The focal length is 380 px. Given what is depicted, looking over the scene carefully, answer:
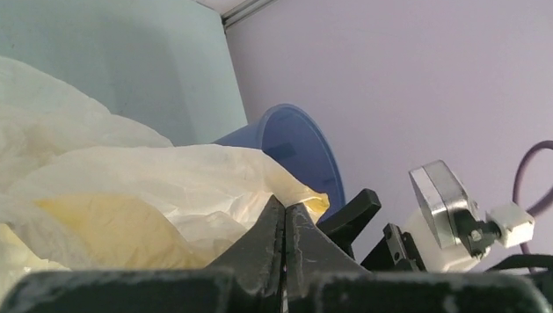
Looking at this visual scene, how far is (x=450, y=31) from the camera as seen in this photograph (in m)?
0.779

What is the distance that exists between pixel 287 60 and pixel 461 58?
0.416m

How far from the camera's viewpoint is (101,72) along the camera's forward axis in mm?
653

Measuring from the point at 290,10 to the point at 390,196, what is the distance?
53.4 centimetres

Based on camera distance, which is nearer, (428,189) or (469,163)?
(428,189)

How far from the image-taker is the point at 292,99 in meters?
0.980

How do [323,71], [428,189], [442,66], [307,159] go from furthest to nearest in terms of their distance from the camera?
1. [323,71]
2. [442,66]
3. [307,159]
4. [428,189]

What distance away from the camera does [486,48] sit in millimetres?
746

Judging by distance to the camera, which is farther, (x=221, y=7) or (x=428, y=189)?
(x=221, y=7)

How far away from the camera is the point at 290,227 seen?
108 millimetres

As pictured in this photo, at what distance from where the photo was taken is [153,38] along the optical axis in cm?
78.2

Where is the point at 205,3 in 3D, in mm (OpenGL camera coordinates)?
(-181, 390, -970)

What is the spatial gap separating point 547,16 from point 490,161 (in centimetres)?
29.2

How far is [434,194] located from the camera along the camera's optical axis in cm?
22.7

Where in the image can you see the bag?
[117,200]

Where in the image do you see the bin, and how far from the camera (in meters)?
(301,151), 0.681 meters

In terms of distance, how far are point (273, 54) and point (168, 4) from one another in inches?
11.38

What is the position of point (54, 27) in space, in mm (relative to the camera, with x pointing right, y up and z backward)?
(-350, 204, -606)

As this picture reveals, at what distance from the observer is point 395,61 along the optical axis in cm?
84.1
